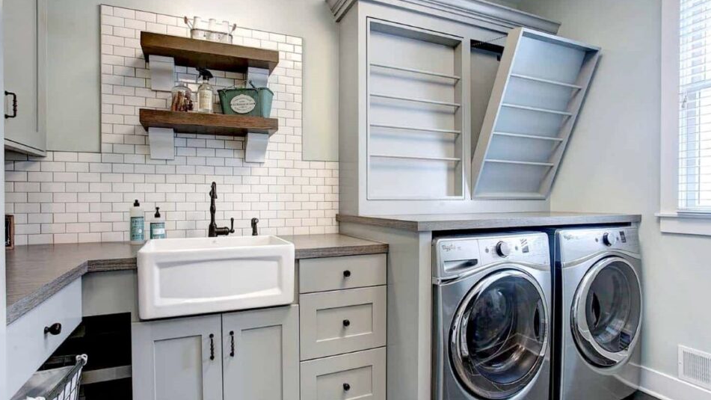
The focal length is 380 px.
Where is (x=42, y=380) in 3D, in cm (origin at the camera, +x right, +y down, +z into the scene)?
(-108, 62, 129)

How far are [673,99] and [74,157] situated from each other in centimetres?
323

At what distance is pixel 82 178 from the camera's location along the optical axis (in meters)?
1.97

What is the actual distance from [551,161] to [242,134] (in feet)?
7.19

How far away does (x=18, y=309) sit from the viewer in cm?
90

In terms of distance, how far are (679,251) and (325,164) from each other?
2.07m

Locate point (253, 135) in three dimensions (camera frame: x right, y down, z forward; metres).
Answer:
(-0.59, -0.37, 2.20)

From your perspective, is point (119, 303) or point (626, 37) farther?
point (626, 37)

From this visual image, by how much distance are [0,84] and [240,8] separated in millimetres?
1899

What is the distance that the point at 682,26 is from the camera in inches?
82.1

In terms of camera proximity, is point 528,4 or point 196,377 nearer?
point 196,377

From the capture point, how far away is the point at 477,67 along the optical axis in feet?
9.12

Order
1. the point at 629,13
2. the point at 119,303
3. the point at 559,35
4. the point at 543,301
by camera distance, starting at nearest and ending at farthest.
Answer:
the point at 119,303 → the point at 543,301 → the point at 629,13 → the point at 559,35

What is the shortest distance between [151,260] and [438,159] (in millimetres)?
1811

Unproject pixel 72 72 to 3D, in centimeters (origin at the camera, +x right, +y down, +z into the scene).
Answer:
(-147, -66, 194)

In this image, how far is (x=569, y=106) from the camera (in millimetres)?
2699

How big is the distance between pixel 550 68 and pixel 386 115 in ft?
3.66

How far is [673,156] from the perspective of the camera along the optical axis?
212 centimetres

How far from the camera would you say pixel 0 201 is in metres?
0.62

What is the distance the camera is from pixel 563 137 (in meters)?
2.74

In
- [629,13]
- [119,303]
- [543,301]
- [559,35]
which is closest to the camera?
[119,303]

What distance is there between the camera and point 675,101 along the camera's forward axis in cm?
211

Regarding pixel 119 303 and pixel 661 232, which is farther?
pixel 661 232
